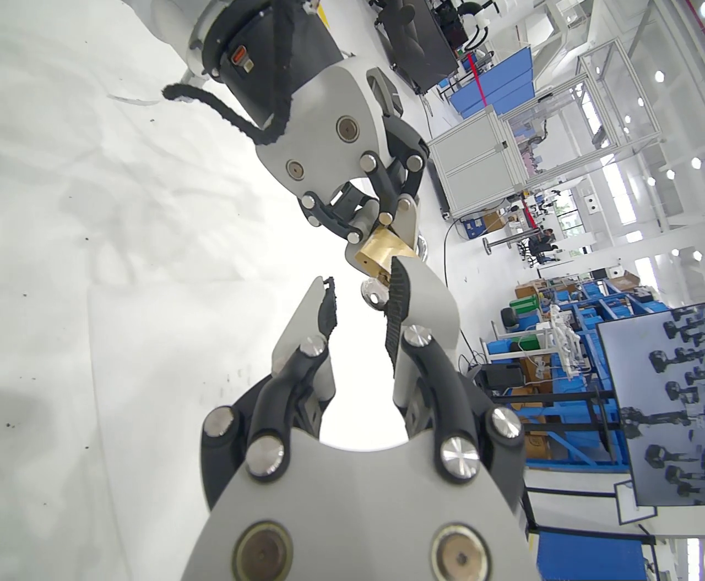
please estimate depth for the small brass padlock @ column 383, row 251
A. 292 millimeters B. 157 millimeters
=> B
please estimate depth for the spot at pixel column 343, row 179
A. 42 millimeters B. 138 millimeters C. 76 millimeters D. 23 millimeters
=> B
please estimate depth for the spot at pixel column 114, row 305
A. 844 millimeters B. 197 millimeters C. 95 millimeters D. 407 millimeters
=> B
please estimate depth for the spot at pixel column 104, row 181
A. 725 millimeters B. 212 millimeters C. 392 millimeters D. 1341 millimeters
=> B
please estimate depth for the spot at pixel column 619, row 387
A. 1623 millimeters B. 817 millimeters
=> A
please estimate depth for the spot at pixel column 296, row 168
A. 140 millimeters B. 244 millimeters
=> A
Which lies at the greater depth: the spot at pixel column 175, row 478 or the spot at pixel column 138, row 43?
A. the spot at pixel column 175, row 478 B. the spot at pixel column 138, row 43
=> B
